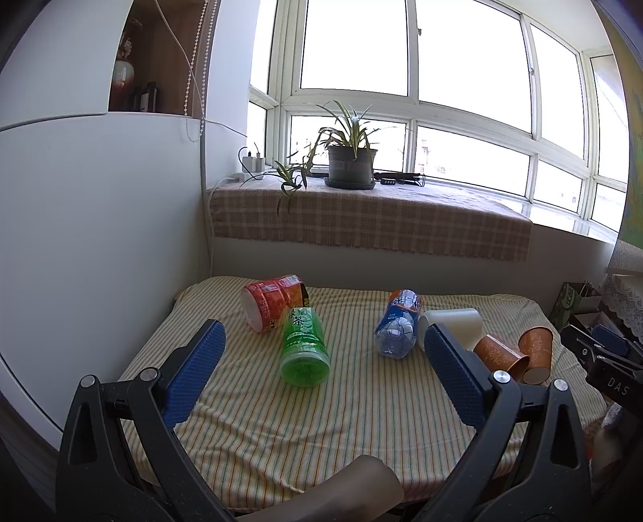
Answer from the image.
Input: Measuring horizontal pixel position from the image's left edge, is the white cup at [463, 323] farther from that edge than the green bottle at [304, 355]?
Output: yes
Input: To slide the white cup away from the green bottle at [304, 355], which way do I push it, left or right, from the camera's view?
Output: right
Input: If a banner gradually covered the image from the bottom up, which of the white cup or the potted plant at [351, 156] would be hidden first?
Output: the white cup
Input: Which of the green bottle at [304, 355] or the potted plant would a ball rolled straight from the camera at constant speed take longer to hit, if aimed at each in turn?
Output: the potted plant
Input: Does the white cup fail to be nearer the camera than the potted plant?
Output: no
